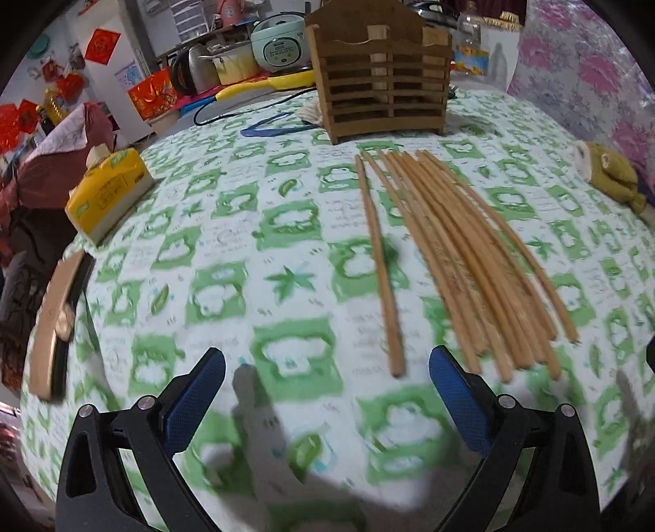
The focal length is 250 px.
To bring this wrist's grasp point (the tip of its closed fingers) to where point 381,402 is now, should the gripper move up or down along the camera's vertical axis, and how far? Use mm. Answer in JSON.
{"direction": "down", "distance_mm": 22}

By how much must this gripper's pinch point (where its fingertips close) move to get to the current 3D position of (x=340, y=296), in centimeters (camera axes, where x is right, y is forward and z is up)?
(0.7, 0.8, 2.5)

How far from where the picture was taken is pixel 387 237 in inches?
6.29

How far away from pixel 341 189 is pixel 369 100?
121 millimetres

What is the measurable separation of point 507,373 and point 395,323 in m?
0.067

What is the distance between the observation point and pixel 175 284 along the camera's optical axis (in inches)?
6.14

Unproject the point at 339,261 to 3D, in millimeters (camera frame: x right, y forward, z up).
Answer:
(7, 152, 10)

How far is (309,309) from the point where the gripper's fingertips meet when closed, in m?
0.022

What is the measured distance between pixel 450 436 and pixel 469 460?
0.68 inches

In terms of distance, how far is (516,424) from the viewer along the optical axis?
0.166 ft

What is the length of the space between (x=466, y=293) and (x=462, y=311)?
0.046ft

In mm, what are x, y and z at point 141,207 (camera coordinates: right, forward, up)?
(-224, 232, 85)

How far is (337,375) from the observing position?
0.114m

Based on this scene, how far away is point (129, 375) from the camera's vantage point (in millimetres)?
118

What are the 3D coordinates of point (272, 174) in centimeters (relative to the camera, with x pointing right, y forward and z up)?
(-5.3, 21.7, 9.7)

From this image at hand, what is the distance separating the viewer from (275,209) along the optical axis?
0.187 metres

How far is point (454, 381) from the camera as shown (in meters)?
0.083

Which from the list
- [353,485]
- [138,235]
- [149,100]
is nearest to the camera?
[353,485]

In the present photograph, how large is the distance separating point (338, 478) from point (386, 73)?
314 mm

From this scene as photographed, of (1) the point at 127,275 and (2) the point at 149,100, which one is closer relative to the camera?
(1) the point at 127,275

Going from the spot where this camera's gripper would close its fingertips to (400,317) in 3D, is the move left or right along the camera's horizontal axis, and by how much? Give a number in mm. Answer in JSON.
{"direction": "right", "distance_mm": 38}

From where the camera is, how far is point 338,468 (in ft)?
0.286

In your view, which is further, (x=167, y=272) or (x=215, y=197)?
(x=215, y=197)

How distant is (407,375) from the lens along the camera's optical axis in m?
0.110

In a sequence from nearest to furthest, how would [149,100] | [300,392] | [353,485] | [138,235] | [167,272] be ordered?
[353,485], [300,392], [167,272], [138,235], [149,100]

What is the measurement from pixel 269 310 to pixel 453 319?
100mm

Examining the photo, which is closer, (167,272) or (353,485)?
(353,485)
